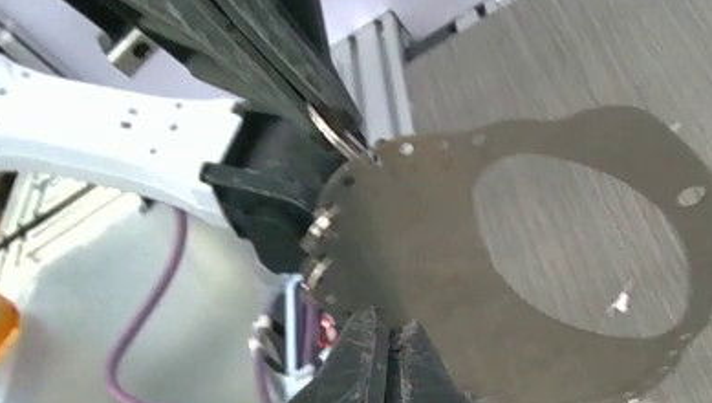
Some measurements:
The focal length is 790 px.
Point (399, 189) — depth? In cm, please. Roughly is fine. Spell it out.
nineteen centimetres
Point (279, 284) — depth? In cm, please. Roughly is fine. Spell it out.
sixty-one centimetres
Point (445, 323) — depth? In cm, please. Roughly is fine. Spell it out.
eighteen centimetres
Point (590, 204) — depth? In cm, please. Roughly is fine. Spell it out.
forty-five centimetres
Point (339, 248) — depth? In cm, please. Roughly is fine. Spell it out.
nineteen centimetres
Point (224, 19) — depth? In cm, please. Roughly is fine. Spell it out.
twenty centimetres
How far away from the viewer does point (10, 266) sit? In cm, please. Roughly is fine. Spell it out.
ninety-two centimetres
How far do you reckon point (279, 284) is from point (399, 189)? In cm, please. Roughly is fine. Spell it out.
forty-three centimetres
